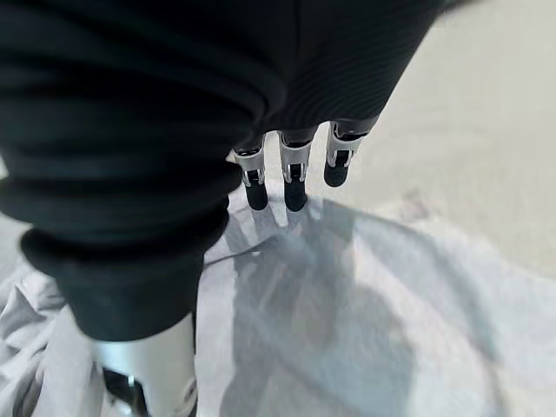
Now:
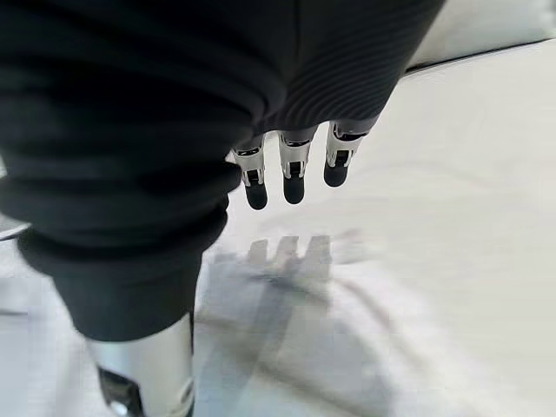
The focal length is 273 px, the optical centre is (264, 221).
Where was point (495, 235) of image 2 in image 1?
out of view
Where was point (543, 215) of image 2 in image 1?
out of view
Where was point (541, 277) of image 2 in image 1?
out of view
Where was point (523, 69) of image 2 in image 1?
out of view
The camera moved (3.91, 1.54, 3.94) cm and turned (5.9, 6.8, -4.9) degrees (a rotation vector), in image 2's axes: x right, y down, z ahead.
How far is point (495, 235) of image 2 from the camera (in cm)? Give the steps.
Match in image 1: out of view, so can't triangulate
Estimated depth ≈ 20.3 cm
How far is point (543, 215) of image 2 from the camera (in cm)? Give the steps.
Match in image 1: out of view, so can't triangulate
Estimated depth ≈ 21.3 cm
